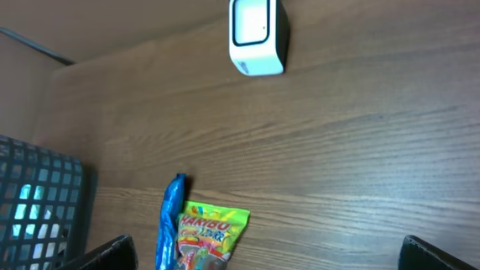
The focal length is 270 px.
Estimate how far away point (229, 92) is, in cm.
53.4
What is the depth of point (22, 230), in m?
0.499
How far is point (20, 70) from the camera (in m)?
0.850
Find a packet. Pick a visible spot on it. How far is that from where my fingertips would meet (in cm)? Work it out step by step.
Where the fingertips would meet: at (265, 250), depth ≈ 9.5 cm
Packet: at (211, 224), depth ≈ 44.3 cm
Ahead = object depth - fingertip depth = 44.3 - 9.5 = 34.8 cm
Right of the fingertips ≈ -8.8 cm
Down from the fingertips ≈ 8.5 cm
Straight-line distance = √(ahead² + right² + down²) = √(34.8² + (-8.8)² + 8.5²) = 36.9 cm
